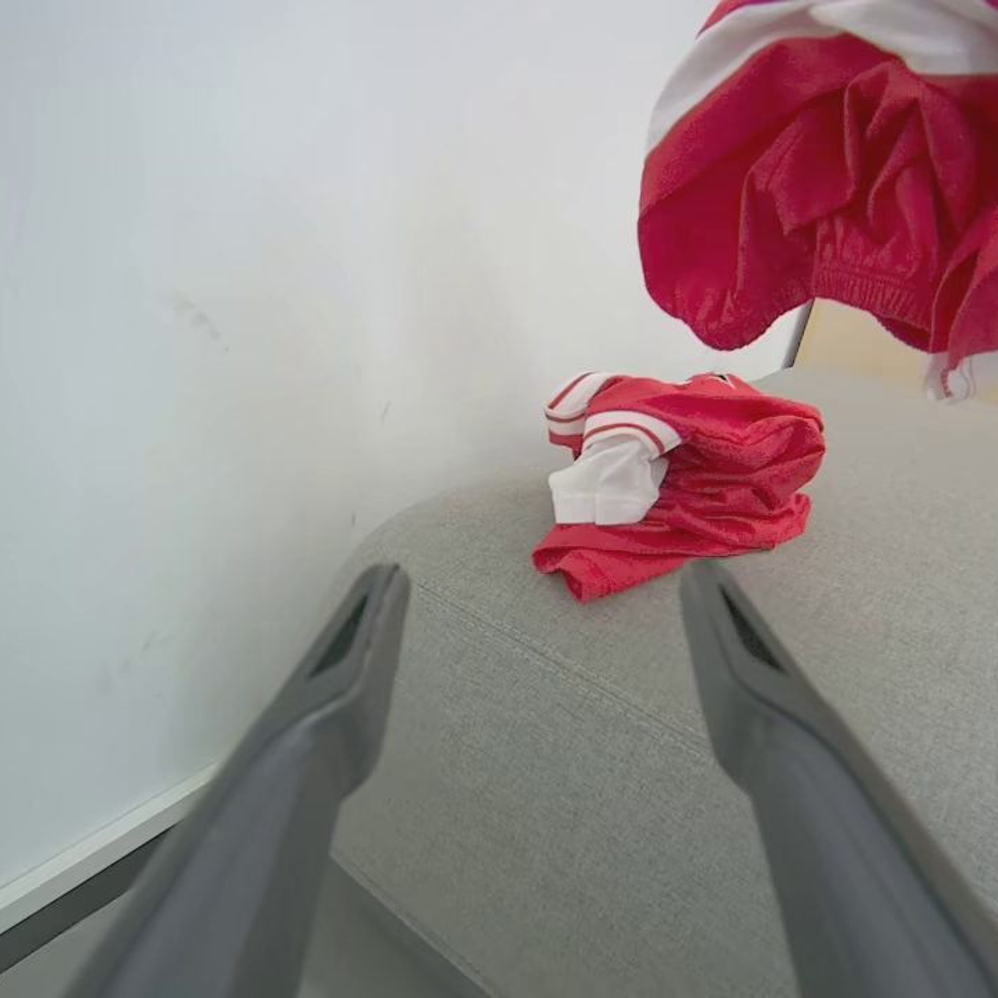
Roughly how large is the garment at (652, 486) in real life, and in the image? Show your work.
Actual size ≈ 15.1 cm
Edges: (548, 486), (798, 488)
Size in the image = √((798 - 548)² + (488 - 486)²) = 250 px
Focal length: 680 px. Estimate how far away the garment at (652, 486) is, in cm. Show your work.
Distance = focal length · actual size / size in the image = 680 · 15.1 / 250 = 41.1 cm
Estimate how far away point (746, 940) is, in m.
0.29
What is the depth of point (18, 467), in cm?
36.3
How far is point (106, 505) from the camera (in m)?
0.41
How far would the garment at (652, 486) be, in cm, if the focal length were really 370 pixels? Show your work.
Distance = focal length · actual size / size in the image = 370 · 15.1 / 250 = 22.3 cm
